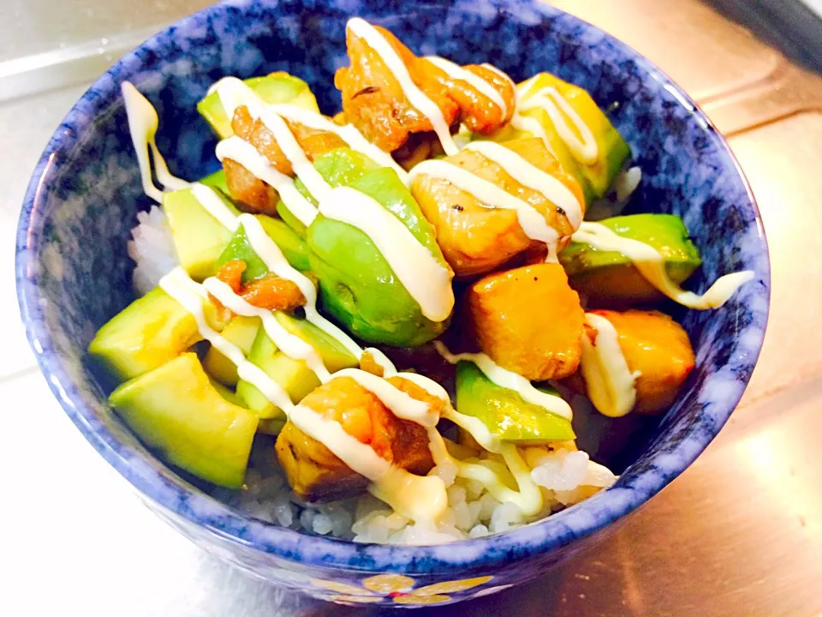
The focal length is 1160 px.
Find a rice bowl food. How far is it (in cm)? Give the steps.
Pixel: (392, 290)
Opposite edges: (99, 332), (747, 275)
Size in pixels = sqrt((747 - 99)**2 + (332 - 275)**2) = 651 px
Physical size ~ 10.6 cm
Depth = focal length * physical size / size in pixels = 1160 * 10.6 / 651 = 18.9 cm
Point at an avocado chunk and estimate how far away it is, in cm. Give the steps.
Pixel: (364, 262)
Opposite edges: (343, 147), (390, 344)
Size in pixels = sqrt((390 - 343)**2 + (344 - 147)**2) = 203 px
Physical size ~ 3.2 cm
Depth = focal length * physical size / size in pixels = 1160 * 3.2 / 203 = 18.3 cm
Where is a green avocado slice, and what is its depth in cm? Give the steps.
Pixel: (189, 420)
Opposite edges: (131, 380), (246, 464)
Size in pixels = sqrt((246 - 131)**2 + (464 - 380)**2) = 142 px
Physical size ~ 2.2 cm
Depth = focal length * physical size / size in pixels = 1160 * 2.2 / 142 = 18.0 cm
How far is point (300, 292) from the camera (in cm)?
19.1
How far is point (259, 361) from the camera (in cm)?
18.8
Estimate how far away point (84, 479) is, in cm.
22.3
